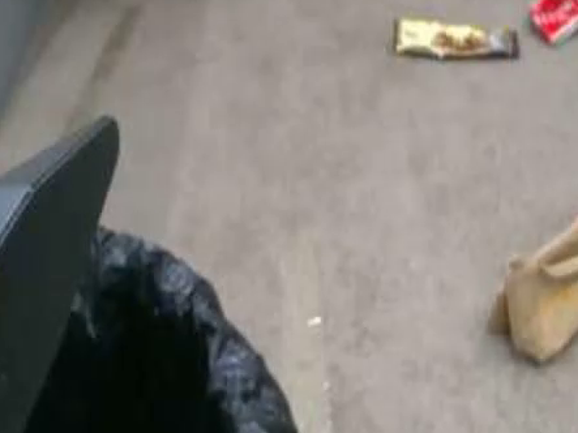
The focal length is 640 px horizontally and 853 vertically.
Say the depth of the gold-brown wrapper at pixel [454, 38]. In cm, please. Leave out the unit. 103.3
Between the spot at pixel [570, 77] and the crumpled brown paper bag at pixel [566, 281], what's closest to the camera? crumpled brown paper bag at pixel [566, 281]
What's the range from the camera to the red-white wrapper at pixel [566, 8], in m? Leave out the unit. 1.048
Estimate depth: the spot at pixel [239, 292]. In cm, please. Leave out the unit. 70.1
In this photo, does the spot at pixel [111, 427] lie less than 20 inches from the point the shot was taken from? Yes.
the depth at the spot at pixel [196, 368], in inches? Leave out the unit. 10.3
